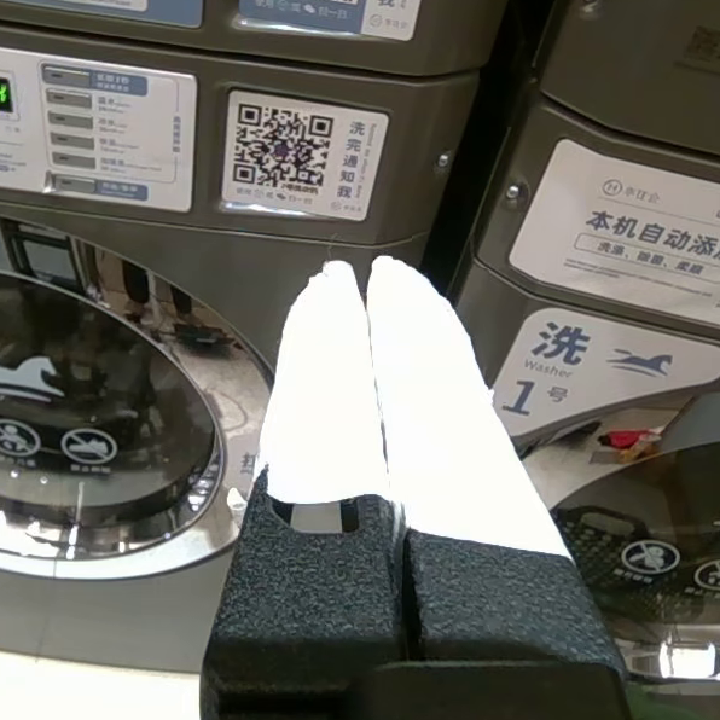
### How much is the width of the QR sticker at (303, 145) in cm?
9.7 cm

